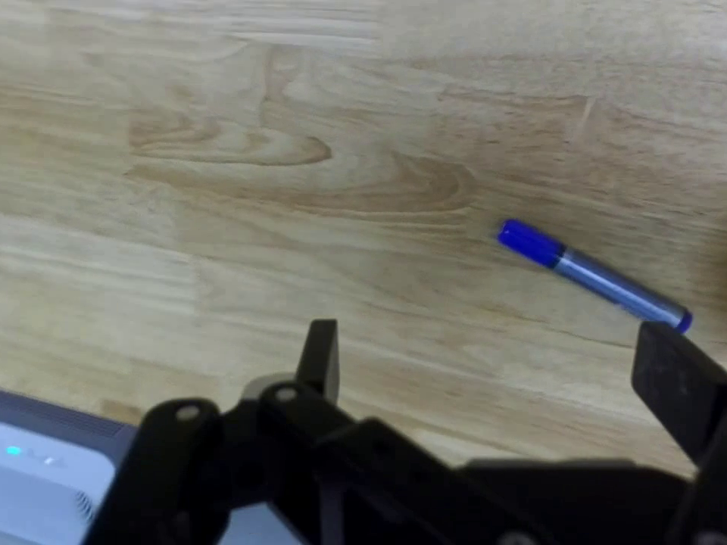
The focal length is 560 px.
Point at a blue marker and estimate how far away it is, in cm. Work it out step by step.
Pixel: (595, 276)
Opposite edges: (501, 227), (689, 327)
Apparent size = sqrt((689 - 501)^2 + (327 - 227)^2) = 213 px
True size ≈ 12.8 cm
Distance from the camera = focal length * true size / apparent size = 560 * 12.8 / 213 = 33.7 cm
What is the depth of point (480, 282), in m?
0.37
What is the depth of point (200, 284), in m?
0.42
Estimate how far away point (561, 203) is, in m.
0.34
